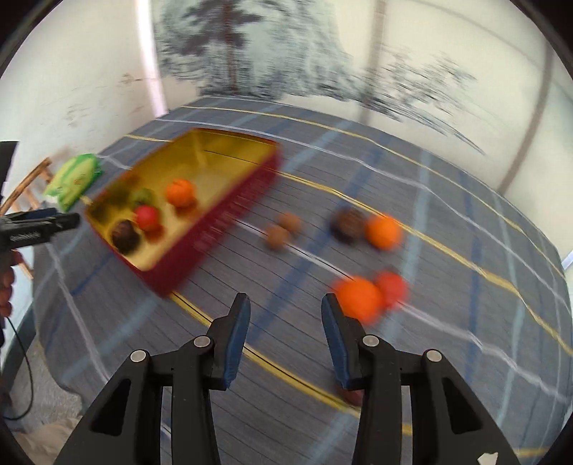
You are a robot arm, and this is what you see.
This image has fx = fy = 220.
Operator: How far is the loose orange fruit at x=359, y=299 away from the surface at x=350, y=363?
[A] 8.4 inches [B] 12.4 inches [C] 5.7 inches [D] 3.9 inches
Robot: D
Operator: How far is the loose orange fruit at x=359, y=299 from me, looking through this camera?
[A] 6.3 inches [B] 3.0 inches
Robot: A
Operator: How far does the surface at x=197, y=361 sit from the surface at x=142, y=173?
[A] 12.2 inches [B] 18.6 inches
Robot: A
Operator: What is the distance between the camera and the surface at x=383, y=77?
[A] 11.0 inches [B] 17.2 inches
Robot: B
Operator: Find the distance between the surface at x=142, y=173 and the camera.
[A] 7.2 inches [B] 10.5 inches
Robot: B
Operator: Compared to the surface at x=350, y=363, how much farther from the lens is the surface at x=296, y=376?
[A] 1.5 inches [B] 0.7 inches [C] 0.3 inches [D] 3.3 inches
Robot: D
Operator: i need the depth for the surface at x=153, y=255
[A] 2.1 inches [B] 8.6 inches [C] 4.2 inches
Robot: B
